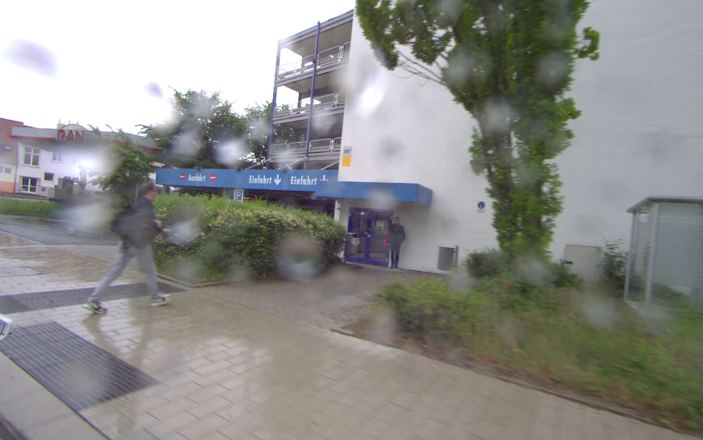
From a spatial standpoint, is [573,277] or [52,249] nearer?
[52,249]

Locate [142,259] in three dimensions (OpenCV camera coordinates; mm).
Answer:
(-2771, 371, 4751)

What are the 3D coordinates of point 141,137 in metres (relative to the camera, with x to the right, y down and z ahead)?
(-15.70, -6.61, 26.85)

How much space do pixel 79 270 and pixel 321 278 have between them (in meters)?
4.88

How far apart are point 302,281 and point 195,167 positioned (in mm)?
21616

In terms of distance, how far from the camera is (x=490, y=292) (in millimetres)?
6391

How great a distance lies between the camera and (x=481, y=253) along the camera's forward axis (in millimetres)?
11811

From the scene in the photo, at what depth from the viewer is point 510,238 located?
6.58 meters

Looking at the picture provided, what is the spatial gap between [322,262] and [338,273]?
72cm

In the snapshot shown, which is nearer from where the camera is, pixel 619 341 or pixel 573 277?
pixel 619 341

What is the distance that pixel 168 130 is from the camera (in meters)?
25.1

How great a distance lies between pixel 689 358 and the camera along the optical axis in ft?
14.5

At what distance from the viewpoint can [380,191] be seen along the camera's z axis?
40.9 ft

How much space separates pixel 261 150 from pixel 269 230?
2356 cm

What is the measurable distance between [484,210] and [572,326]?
312 inches

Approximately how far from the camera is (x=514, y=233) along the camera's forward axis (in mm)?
6287

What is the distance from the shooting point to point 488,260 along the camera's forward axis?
11.6m

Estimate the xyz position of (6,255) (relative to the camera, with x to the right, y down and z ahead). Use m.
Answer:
(-7.03, 0.50, 7.34)

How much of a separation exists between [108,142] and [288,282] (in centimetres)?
2110

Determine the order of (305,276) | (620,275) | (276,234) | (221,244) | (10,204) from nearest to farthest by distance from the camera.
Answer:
1. (221,244)
2. (276,234)
3. (305,276)
4. (620,275)
5. (10,204)

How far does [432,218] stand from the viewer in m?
13.1

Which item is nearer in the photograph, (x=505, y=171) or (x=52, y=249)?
(x=505, y=171)

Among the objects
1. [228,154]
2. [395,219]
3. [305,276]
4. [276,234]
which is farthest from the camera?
[228,154]
